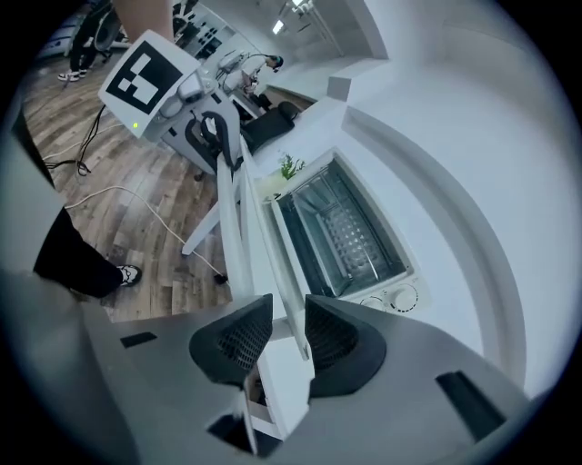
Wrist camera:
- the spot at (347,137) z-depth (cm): 97
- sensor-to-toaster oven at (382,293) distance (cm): 21
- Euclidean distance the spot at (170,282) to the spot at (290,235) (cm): 81
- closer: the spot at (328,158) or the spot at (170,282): spot at (328,158)
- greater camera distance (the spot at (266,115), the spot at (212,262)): spot at (266,115)
